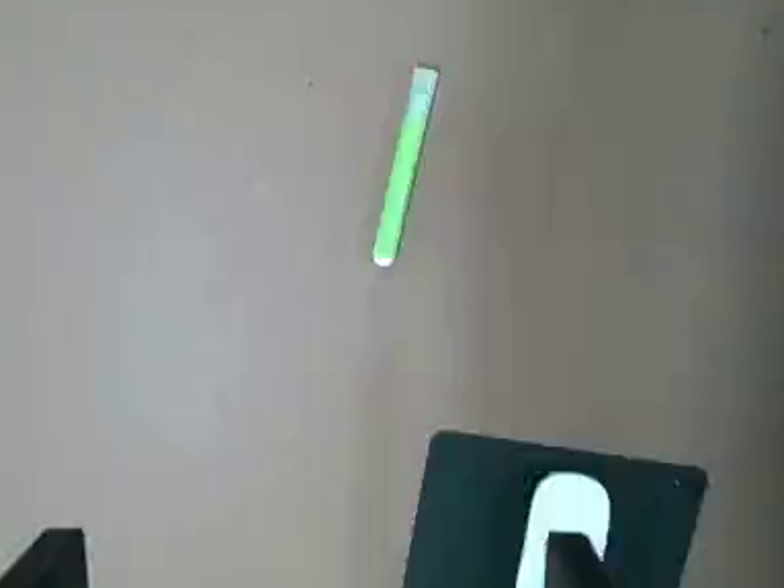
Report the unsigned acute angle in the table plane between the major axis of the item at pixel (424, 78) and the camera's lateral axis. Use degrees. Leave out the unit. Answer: 77
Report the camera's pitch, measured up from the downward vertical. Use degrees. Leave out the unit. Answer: 13
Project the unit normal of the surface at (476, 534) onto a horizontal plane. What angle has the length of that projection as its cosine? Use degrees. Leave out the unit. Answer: 89
